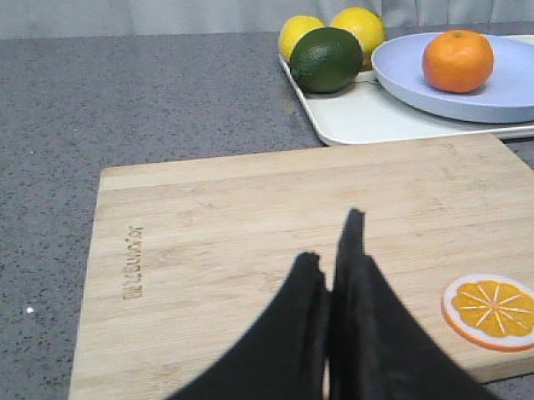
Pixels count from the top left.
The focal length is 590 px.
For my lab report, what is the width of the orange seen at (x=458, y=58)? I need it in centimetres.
About 7.2 centimetres

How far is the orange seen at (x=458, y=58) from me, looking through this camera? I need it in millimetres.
About 594 millimetres

